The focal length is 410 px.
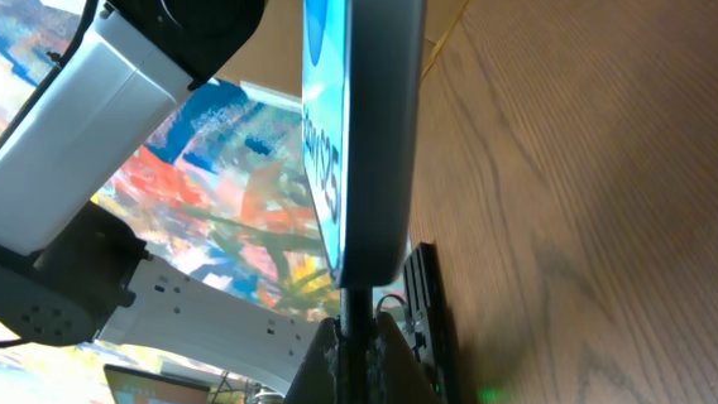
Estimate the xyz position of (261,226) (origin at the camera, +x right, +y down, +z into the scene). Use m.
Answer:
(-0.265, 0.066, 1.102)

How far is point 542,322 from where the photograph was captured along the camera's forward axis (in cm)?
36.6

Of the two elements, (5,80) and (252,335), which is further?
(5,80)

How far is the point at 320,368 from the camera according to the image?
7.2 cm

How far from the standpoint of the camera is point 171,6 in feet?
0.598

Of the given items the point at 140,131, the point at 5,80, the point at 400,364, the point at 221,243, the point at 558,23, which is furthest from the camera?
the point at 221,243

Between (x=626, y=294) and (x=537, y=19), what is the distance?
13.20 inches

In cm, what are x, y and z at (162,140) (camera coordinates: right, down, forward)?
(-44.0, -13.7, 89.8)

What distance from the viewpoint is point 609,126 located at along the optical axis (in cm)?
35.0

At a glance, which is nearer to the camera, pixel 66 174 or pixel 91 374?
pixel 66 174

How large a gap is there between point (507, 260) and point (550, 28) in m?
0.262

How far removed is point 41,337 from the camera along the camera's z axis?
28.6 centimetres

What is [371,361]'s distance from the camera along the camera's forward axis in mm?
74

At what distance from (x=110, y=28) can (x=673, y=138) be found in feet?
1.177

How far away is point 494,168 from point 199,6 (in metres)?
0.391

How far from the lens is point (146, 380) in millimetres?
1508

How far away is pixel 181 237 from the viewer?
1.138m

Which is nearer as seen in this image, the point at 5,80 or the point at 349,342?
the point at 349,342

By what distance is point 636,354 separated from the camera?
28.3 cm

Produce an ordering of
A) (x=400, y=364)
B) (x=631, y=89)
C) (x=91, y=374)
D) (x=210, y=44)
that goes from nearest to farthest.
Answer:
1. (x=400, y=364)
2. (x=210, y=44)
3. (x=631, y=89)
4. (x=91, y=374)

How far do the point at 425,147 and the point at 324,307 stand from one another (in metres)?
0.863

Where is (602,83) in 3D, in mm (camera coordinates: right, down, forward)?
(216, -105, 369)

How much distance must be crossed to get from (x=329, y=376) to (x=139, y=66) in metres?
0.190
